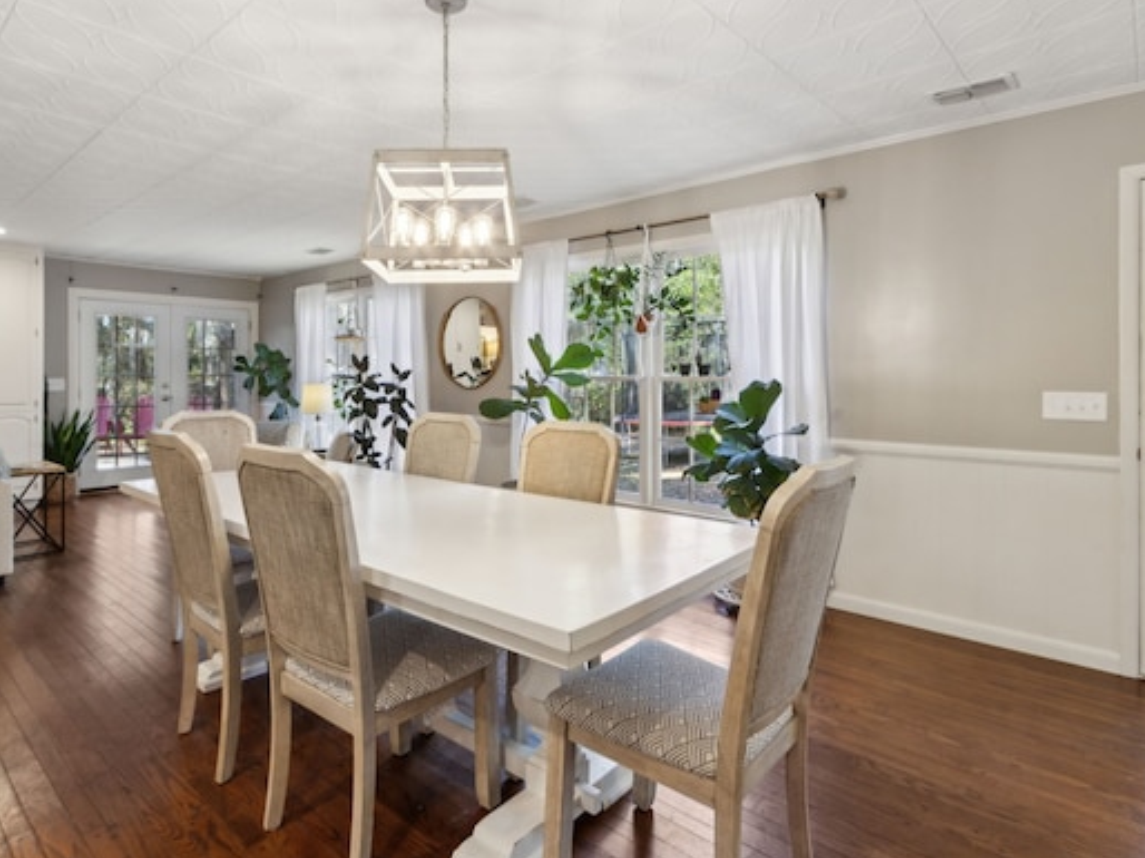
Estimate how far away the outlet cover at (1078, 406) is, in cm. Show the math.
Endpoints: (1041, 406), (1107, 407)
Real size ~ 28.3 cm
Size in the image = sqrt((1107 - 1041)**2 + (407 - 406)**2) = 66 px
Focal length ~ 660 px
Distance = focal length * real size / size in the image = 660 * 28.3 / 66 = 283.0 cm
